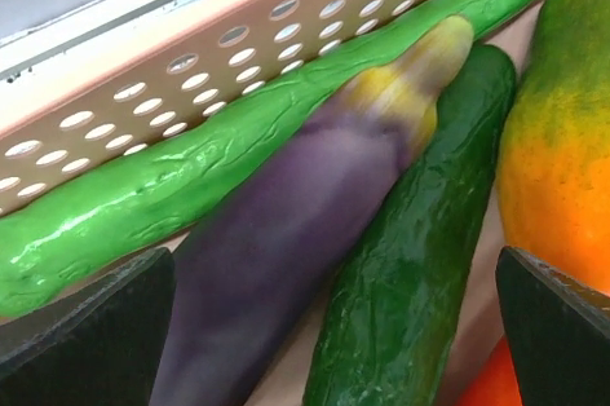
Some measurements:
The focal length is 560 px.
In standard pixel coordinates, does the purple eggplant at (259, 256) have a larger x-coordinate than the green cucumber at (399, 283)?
No.
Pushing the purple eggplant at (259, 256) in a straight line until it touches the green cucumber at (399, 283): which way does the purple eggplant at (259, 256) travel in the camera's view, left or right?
Right.
